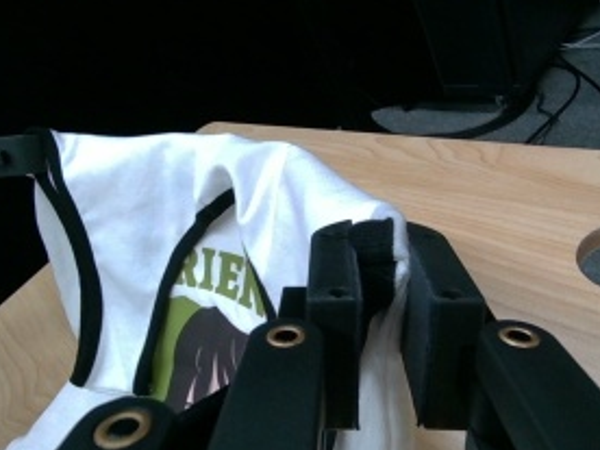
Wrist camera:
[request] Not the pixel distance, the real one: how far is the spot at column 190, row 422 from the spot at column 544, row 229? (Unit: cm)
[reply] 27 cm
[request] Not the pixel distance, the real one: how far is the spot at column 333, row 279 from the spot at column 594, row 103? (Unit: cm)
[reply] 163 cm
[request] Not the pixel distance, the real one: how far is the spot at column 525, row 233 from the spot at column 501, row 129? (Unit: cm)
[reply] 136 cm
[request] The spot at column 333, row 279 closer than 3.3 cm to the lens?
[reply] no
